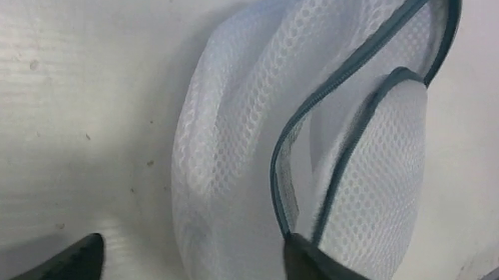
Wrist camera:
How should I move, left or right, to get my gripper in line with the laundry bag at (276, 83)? right
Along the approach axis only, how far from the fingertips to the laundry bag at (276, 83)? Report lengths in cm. 5.4 centimetres
